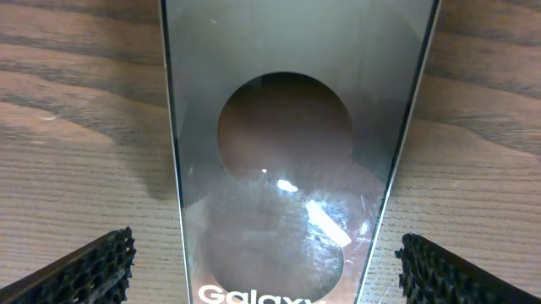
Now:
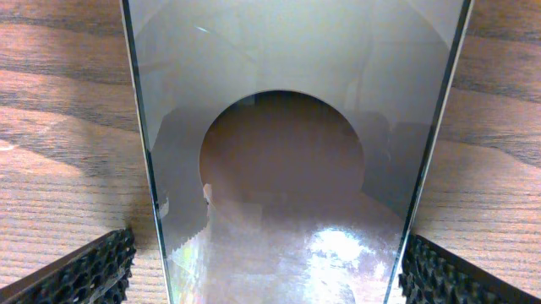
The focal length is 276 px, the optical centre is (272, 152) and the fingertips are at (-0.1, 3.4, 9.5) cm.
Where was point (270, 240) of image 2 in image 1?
[273, 200]
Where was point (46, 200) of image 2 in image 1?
[80, 165]
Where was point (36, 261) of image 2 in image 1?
[68, 219]
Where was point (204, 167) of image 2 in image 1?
[221, 138]
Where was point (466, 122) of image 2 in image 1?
[438, 104]
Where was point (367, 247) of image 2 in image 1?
[354, 206]
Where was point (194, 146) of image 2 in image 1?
[212, 121]
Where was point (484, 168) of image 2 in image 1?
[453, 143]
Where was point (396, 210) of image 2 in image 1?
[378, 176]
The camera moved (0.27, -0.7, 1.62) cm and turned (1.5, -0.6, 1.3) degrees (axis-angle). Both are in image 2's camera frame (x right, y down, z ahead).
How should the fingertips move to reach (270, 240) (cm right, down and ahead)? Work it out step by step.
Match in image 1: (273, 200)
Lens distortion: small
Without the rotation = (273, 200) rotated by (-1.5, 0.6, -1.3) degrees = (277, 207)
Disparity in y = 207 - 240 = -33 px
Pixels from centre = 207 - 152 = 55 px
Depth = (focal length * move down - pixels from centre * move ahead) / disparity = (276 * (-0.7) - 55 * 1.62) / (-33) = (-193.2 - 89.1) / (-33) = -282.3 / (-33) = 8.6 cm
Right of the camera = (x - centre x) * depth / focal length = (270 - 272) * 8.6 / 276 = -0.1 cm
Down from the camera = (y - centre y) * depth / focal length = (240 - 152) * 8.6 / 276 = 2.7 cm
Offset = (right, down, depth) - fingertips = (-0.1, 2.7, 8.6) - (-0.1, 3.4, 9.5) = (0.0, -0.7, -0.9) cm
Would closing now pinch that exact spot? maybe
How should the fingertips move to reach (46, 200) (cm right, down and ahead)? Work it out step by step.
Match in image 1: (80, 165)
Lens distortion: small
Without the rotation = (80, 165) rotated by (-1.5, 0.6, -1.3) degrees = (84, 176)
Disparity in x = 84 - 46 = 38 px
Pixels from centre = 84 - 272 = -188 px
Depth = (focal length * move right - pixels from centre * move ahead) / disparity = (276 * 0.27 - (-188) * 1.62) / 38 = (74.52 - (-304.56)) / 38 = 379.08 / 38 = 10.0 cm
Right of the camera = (x - centre x) * depth / focal length = (46 - 272) * 10.0 / 276 = -8.2 cm
Down from the camera = (y - centre y) * depth / focal length = (200 - 152) * 10.0 / 276 = 1.7 cm
Offset = (right, down, depth) - fingertips = (-8.2, 1.7, 10.0) - (-0.1, 3.4, 9.5) = (-8.1, -1.7, 0.5) cm
Would closing now pinch that exact spot? no
